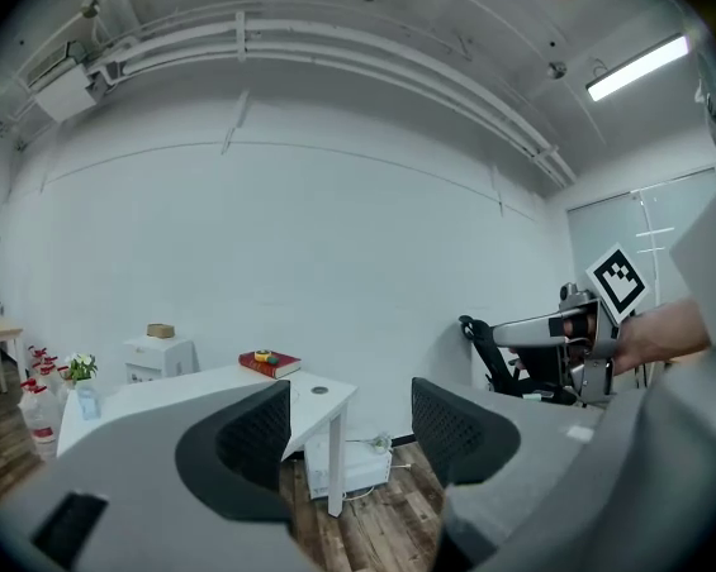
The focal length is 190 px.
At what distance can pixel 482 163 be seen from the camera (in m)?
1.712

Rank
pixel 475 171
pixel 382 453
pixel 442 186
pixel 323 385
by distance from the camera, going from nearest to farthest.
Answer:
pixel 323 385
pixel 382 453
pixel 442 186
pixel 475 171

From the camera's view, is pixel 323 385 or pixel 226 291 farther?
pixel 226 291

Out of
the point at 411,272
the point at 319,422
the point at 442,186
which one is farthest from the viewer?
the point at 442,186

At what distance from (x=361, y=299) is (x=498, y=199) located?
6.218 ft

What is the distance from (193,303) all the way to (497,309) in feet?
7.875

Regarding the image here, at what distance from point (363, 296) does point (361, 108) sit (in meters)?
1.650

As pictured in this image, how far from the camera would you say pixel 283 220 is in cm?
111.4

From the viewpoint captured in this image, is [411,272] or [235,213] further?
[411,272]

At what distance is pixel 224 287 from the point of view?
3.279 feet

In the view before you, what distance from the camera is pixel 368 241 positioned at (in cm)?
126.0

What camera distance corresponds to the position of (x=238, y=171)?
3.419 ft

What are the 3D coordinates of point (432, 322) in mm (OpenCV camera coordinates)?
(557, 270, 1370)

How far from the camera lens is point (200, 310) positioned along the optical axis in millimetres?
950

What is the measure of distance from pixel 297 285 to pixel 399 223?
2.742 ft

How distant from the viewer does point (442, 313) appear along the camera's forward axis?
1400 millimetres

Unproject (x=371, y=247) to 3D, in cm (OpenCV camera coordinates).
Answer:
(9.3, -25.9, 126.5)

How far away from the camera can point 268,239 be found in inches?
42.68

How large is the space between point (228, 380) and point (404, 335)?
107.3 cm

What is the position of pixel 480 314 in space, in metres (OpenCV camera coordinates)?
(1.079, 0.251, 1.520)

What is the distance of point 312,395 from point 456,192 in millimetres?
1868

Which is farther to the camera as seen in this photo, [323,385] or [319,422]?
[323,385]

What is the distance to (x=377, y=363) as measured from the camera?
123.0cm
